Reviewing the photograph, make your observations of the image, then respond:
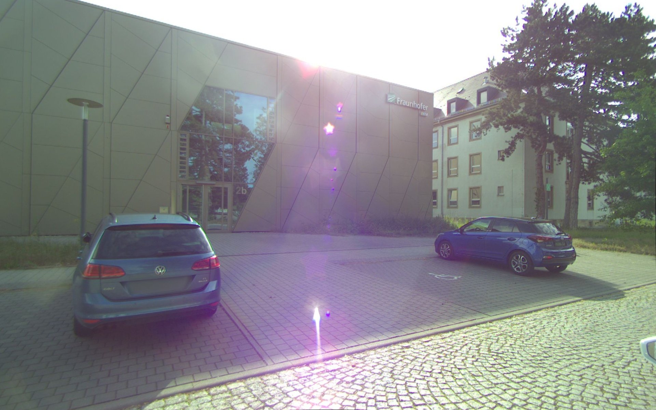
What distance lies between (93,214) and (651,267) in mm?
20880

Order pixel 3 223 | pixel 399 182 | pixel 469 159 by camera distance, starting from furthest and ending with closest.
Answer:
1. pixel 469 159
2. pixel 399 182
3. pixel 3 223

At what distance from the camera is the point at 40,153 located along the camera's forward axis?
14080 millimetres

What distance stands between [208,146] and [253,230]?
2248cm

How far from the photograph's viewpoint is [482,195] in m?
34.9

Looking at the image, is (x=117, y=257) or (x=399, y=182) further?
(x=399, y=182)

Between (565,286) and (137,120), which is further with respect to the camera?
(137,120)

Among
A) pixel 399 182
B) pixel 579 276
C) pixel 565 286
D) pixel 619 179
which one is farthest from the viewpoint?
pixel 399 182

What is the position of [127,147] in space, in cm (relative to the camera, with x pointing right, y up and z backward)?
(-940, 267, -1563)

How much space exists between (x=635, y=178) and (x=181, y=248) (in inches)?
779

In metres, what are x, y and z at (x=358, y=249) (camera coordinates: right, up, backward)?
(1.00, -1.44, -12.12)

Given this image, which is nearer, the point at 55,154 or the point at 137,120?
the point at 55,154

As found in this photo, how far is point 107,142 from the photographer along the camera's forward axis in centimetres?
1520

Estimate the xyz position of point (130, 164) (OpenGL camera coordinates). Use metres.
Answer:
(-9.32, 1.93, -15.69)

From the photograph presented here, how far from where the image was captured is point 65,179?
14.5 metres

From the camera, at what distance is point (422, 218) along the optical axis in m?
21.1

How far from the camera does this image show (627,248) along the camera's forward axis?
1459 centimetres

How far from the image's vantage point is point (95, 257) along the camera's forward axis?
12.0 ft

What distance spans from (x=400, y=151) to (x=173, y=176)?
14.8 meters

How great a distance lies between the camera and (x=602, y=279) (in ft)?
27.2

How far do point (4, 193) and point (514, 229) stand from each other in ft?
60.9

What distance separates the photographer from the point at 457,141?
3769 centimetres

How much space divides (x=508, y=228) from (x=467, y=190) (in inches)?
1152
